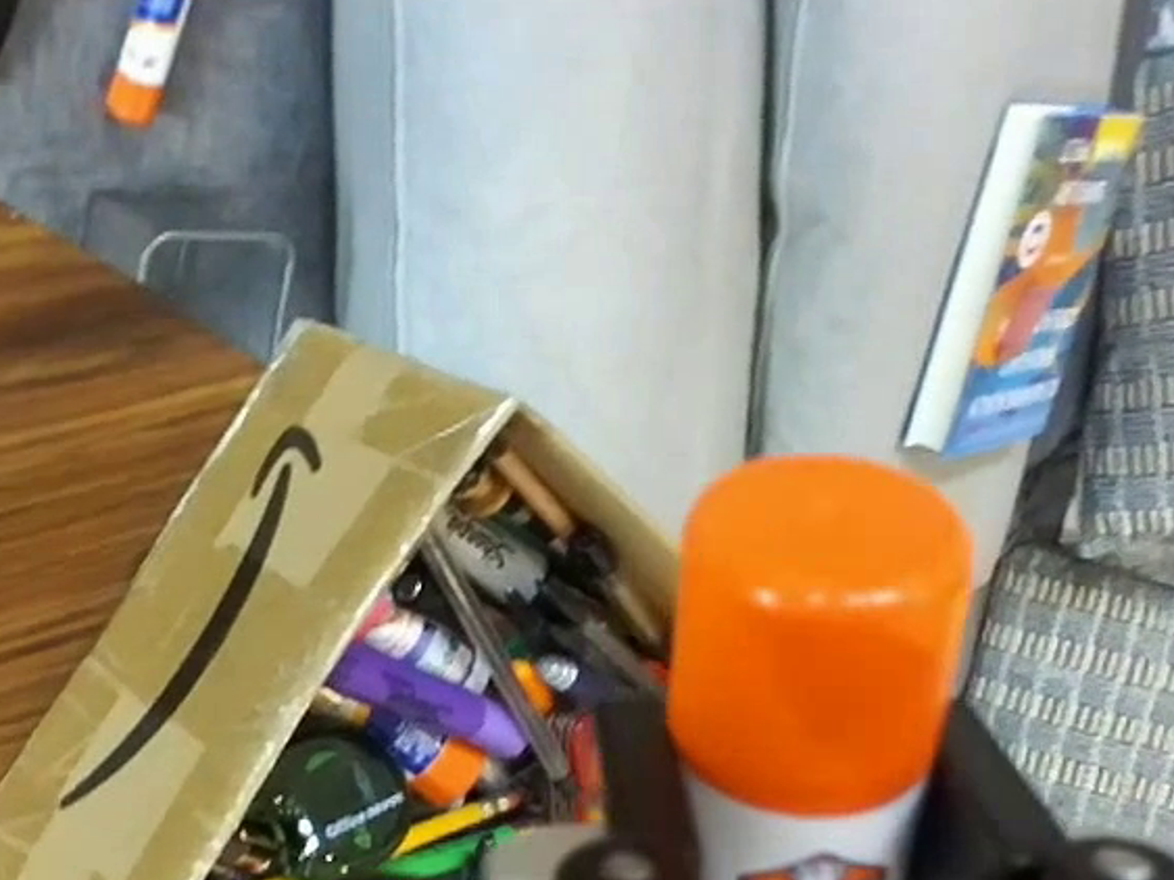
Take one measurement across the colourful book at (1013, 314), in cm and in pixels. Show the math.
True size ≈ 28.0 cm
Edges: (969, 457), (1079, 105)
Apparent size = √((1079 - 969)² + (457 - 105)²) = 369 px
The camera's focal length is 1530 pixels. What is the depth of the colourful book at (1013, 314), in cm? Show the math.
Distance from the camera = focal length · true size / apparent size = 1530 · 28.0 / 369 = 116.1 cm
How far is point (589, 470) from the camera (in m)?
0.444
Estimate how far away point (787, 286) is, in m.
1.152
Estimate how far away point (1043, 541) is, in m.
1.906
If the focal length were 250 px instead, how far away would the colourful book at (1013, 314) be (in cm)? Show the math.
Distance from the camera = focal length · true size / apparent size = 250 · 28.0 / 369 = 19.0 cm
